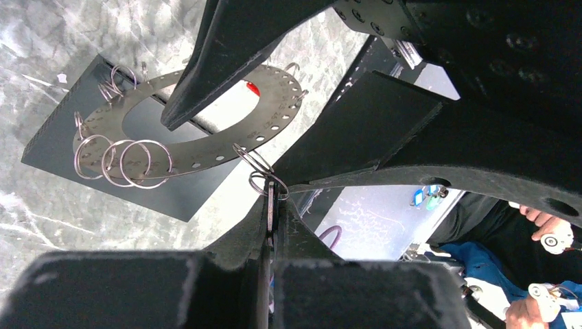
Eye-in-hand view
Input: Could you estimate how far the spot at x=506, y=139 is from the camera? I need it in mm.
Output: Approximately 79 millimetres.
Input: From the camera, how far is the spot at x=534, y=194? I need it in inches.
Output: I'd estimate 3.0 inches.
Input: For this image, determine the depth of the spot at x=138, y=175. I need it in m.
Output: The depth is 0.135 metres.
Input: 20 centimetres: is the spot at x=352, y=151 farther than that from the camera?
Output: No
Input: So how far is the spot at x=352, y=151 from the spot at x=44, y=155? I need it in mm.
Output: About 245 millimetres.
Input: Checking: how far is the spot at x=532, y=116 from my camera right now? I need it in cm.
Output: Roughly 7.5 centimetres.
